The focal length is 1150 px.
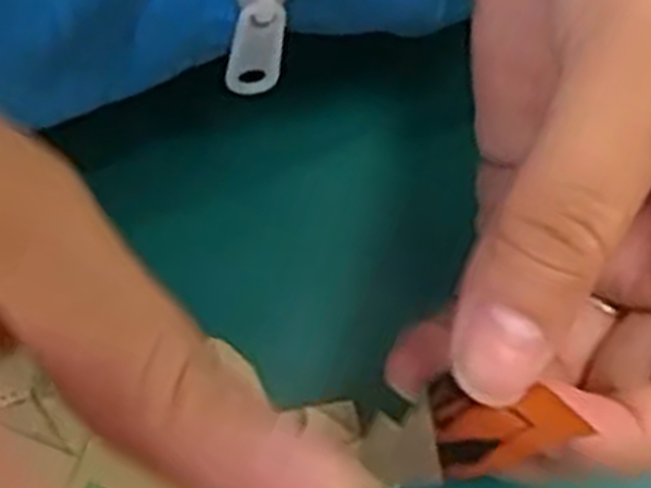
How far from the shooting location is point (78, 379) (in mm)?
150

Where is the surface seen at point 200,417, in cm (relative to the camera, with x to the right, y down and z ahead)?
(-1.7, 2.3, 15.0)

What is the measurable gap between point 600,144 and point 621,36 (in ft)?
0.058

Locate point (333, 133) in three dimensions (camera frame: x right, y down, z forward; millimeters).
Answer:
(2, -27, 290)

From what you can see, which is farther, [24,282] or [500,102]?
[500,102]

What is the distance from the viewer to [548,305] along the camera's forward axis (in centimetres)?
18.6

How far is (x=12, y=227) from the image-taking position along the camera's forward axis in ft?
0.495

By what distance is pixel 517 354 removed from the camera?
18.7 centimetres

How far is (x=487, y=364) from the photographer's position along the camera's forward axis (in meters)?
0.187

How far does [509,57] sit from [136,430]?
0.408 feet

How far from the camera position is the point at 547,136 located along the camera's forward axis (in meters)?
0.188

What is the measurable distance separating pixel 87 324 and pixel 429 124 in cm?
15.8

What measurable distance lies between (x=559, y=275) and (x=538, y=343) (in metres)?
0.012

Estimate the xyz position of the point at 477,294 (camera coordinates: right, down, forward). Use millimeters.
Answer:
(24, 8, 188)

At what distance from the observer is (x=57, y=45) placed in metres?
0.233

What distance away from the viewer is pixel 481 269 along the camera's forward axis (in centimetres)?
18.8

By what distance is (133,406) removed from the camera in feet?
0.491

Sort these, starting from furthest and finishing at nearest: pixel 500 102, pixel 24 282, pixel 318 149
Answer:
pixel 318 149
pixel 500 102
pixel 24 282

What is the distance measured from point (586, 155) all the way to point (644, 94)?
0.041 feet

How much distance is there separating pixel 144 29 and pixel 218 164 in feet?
0.178

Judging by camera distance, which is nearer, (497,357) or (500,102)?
(497,357)

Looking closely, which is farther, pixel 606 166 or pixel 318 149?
pixel 318 149

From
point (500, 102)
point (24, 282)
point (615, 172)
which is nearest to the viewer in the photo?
point (24, 282)
